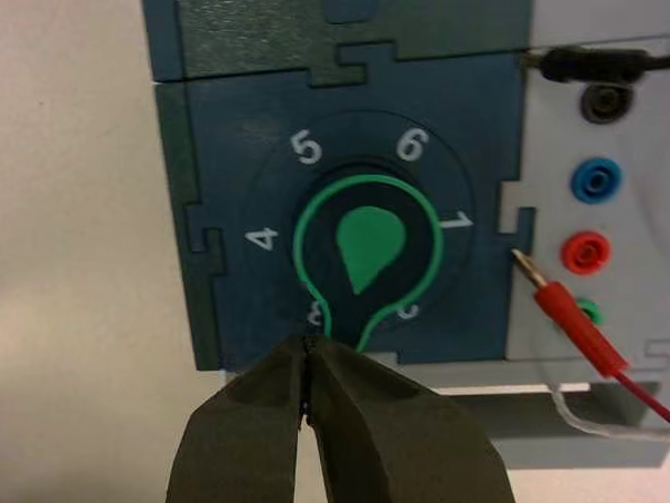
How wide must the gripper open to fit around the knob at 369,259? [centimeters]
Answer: About 4.1 cm.
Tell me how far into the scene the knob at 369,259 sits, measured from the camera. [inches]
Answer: About 5.2 in.
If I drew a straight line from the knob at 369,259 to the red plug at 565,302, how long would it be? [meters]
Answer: About 0.058 m.
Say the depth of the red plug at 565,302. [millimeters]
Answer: About 134 mm.
